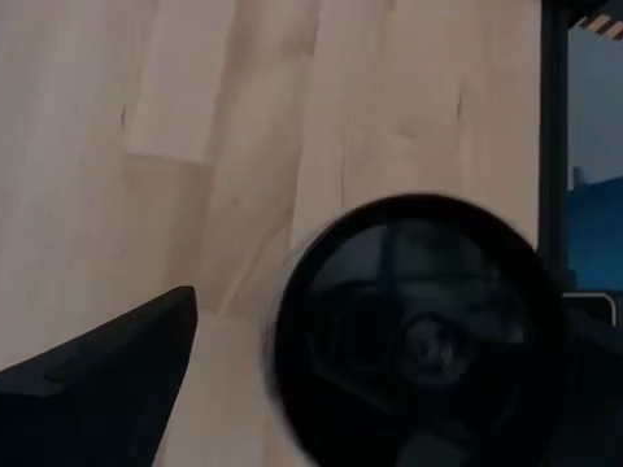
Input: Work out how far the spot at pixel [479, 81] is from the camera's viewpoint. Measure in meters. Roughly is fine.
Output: The depth is 0.27 m.
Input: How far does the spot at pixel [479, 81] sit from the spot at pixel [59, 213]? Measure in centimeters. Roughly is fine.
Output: That's roughly 26 cm.
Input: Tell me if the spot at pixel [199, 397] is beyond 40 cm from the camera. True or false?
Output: false
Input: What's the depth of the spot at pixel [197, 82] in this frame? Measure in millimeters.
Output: That's 237 mm.
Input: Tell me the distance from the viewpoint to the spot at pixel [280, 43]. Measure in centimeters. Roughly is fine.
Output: 25 cm, roughly.
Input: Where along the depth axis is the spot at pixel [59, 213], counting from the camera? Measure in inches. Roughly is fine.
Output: The camera is 8 in from the spot at pixel [59, 213].
